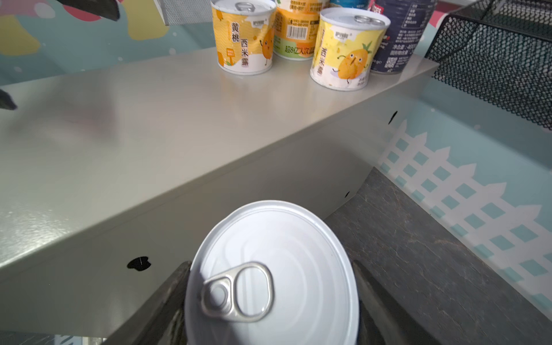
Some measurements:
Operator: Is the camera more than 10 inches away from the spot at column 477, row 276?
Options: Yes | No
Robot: Yes
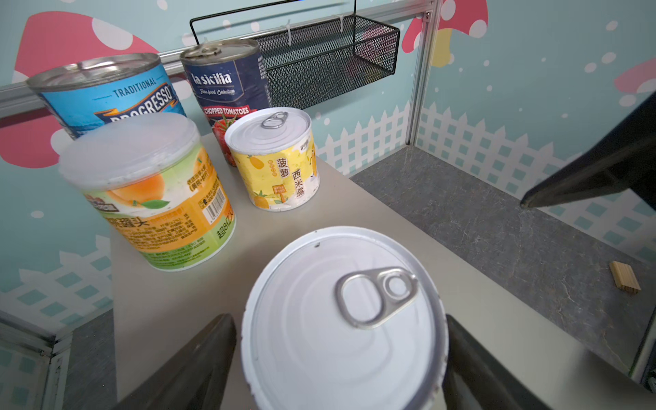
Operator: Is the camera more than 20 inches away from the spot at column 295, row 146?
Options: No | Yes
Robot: No
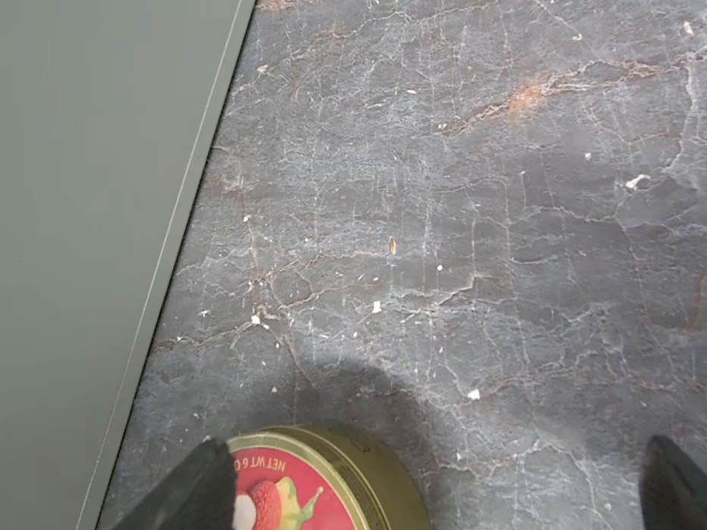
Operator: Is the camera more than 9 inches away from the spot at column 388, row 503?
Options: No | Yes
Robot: No
